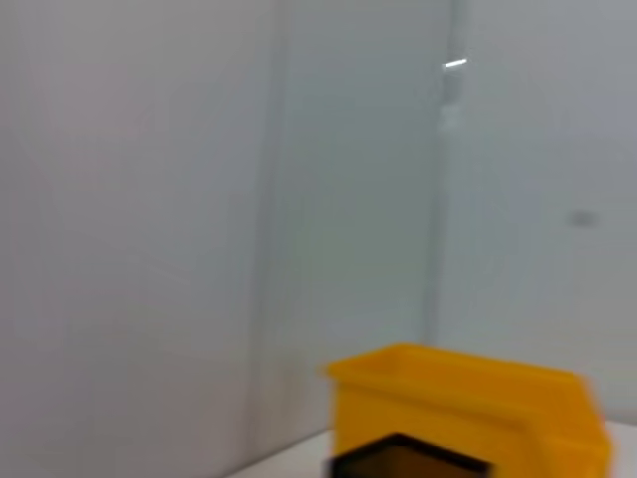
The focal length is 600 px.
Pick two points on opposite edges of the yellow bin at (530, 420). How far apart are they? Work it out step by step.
Physical span: about 23.3 cm
Edges: (335, 395), (604, 430)
Apparent span = sqrt((604 - 335)^2 + (430 - 395)^2) = 271 px
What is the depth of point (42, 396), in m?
0.428
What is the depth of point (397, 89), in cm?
78.2
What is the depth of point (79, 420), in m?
0.453
